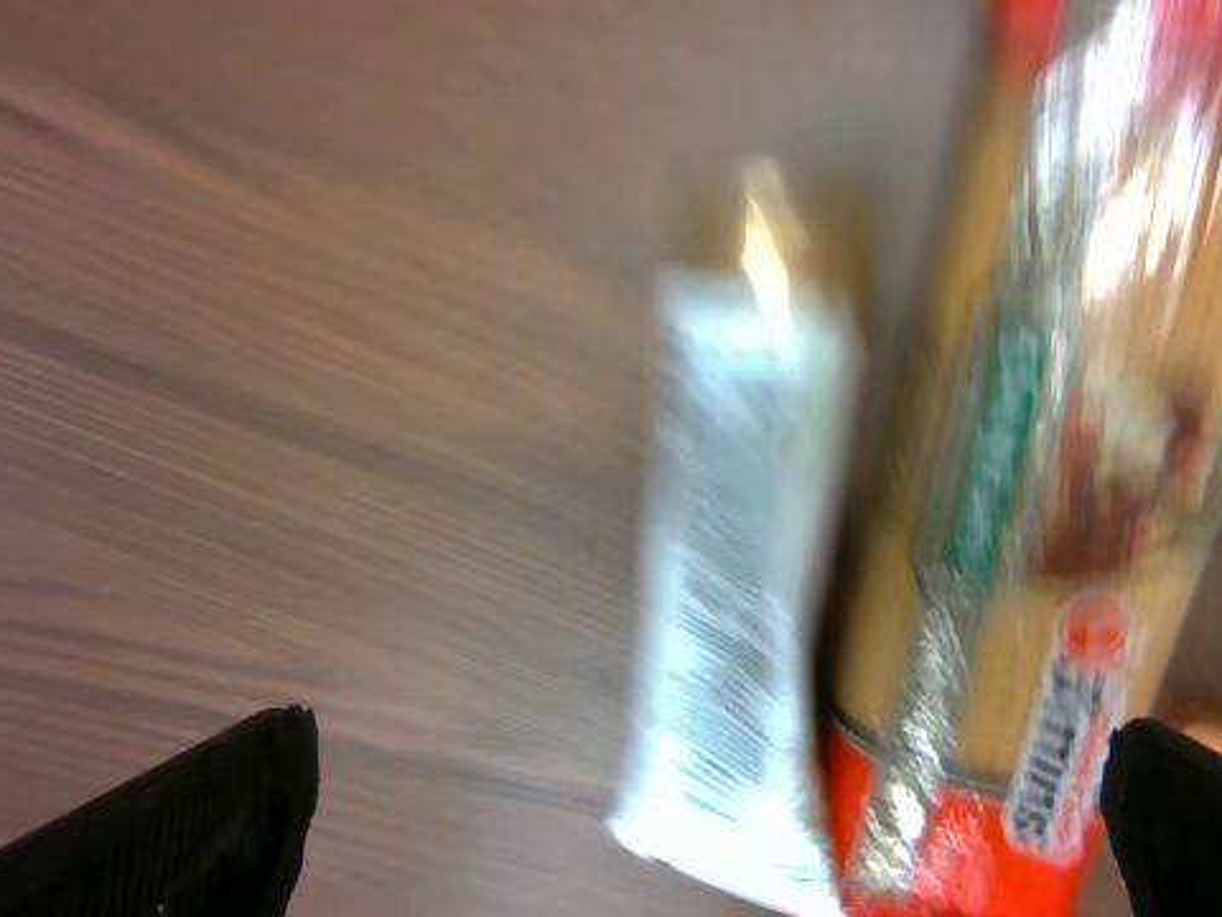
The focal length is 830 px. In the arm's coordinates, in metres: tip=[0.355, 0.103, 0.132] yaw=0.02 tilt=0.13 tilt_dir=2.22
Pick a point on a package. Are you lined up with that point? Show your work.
Package: at (1159, 138)
Going straight down, the gripper lands at: (748, 471)
Offset right in the picture ≈ 0.081 m
Offset up in the picture ≈ 0.071 m
Picture right, in the arm's axes = (cos(yaw), sin(yaw)) = (cos(0.02), sin(0.02)) = (1.000, 0.020)
Picture up, in the arm's axes = (-sin(yaw), cos(yaw)) = (-0.020, 1.000)
Move = offset right * picture right + offset up * picture up = 0.081 * (1.000, 0.020) + 0.071 * (-0.020, 1.000) = (0.080, 0.073) m
Target = tip + move = (0.355, 0.103) + (0.080, 0.073) = (0.435, 0.176) m
Length of the move = sqrt(0.080^2 + 0.073^2) = 0.108 m
Lined up (within 0.02 m)? 0.108 >= 0.02, so no
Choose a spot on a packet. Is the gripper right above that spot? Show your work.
Packet: at (716, 813)
Going straight down, the gripper lands at: (748, 471)
Offset right in the picture ≈ -0.007 m
Offset up in the picture ≈ -0.115 m
Picture right, in the arm's axes = (cos(yaw), sin(yaw)) = (cos(0.02), sin(0.02)) = (1.000, 0.020)
Picture up, in the arm's axes = (-sin(yaw), cos(yaw)) = (-0.020, 1.000)
Move = offset right * picture right + offset up * picture up = -0.007 * (1.000, 0.020) + (-0.115) * (-0.020, 1.000) = (-0.005, -0.115) m
Target = tip + move = (0.355, 0.103) + (-0.005, -0.115) = (0.350, -0.012) m
Length of the move = sqrt((-0.005)^2 + (-0.115)^2) = 0.115 m
Lined up (within 0.02 m)? 0.115 >= 0.02, so no
